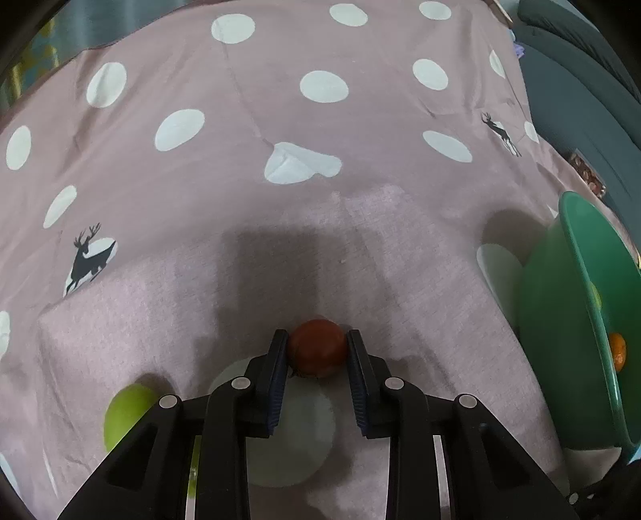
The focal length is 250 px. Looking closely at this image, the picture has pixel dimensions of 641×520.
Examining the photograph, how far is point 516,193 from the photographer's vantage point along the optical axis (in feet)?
0.71

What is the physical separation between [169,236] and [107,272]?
0.184ft

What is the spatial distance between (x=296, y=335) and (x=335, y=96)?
0.31 metres

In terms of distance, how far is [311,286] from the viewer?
0.426 ft

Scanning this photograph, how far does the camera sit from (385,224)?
13.7 centimetres

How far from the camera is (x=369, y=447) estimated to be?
9.8 cm

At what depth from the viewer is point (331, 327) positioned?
112 mm

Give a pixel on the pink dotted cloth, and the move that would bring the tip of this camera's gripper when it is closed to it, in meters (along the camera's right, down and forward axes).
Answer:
(281, 120), offset (-0.042, -0.207, 0.108)

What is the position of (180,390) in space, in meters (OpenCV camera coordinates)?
(-0.074, 0.063, 0.106)

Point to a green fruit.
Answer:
(124,412)

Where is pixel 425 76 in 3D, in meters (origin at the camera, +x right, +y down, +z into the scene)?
(0.180, -0.332, 0.287)

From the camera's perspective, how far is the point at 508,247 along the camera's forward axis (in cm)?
16.8

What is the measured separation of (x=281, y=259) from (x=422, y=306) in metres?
0.08

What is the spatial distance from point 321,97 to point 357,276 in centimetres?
27.3

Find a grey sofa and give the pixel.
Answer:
(581,80)

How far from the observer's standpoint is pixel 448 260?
12.3 cm

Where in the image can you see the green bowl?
(561, 320)

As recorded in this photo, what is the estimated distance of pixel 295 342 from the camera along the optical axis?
0.352 feet

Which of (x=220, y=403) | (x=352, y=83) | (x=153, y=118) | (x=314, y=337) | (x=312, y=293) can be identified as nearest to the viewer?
(x=220, y=403)

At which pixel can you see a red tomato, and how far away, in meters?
(319, 352), 0.103 meters

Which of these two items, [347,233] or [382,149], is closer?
[347,233]

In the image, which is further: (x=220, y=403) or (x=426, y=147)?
(x=426, y=147)
